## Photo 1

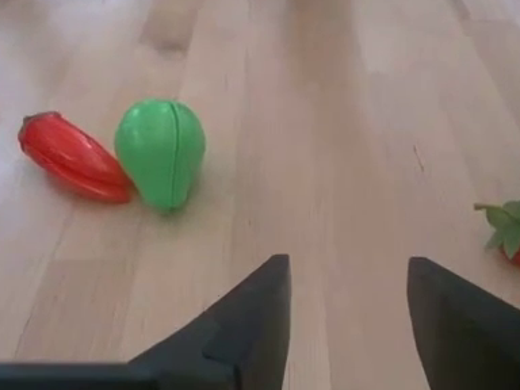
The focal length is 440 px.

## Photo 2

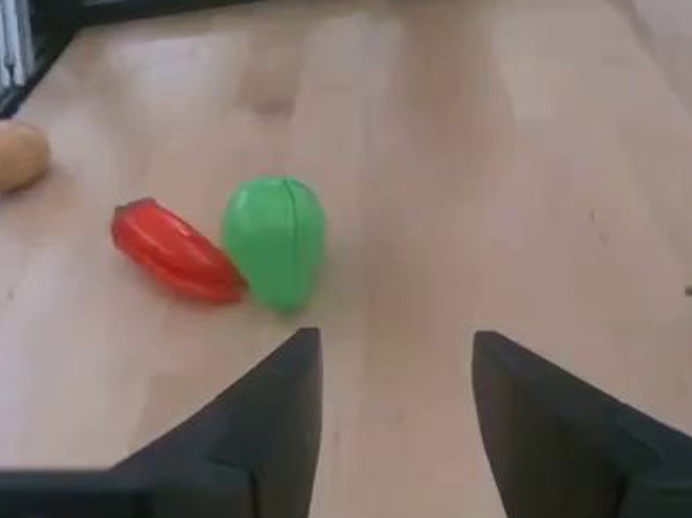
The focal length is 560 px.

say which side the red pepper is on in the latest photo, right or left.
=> left
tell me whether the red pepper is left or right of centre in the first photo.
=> left
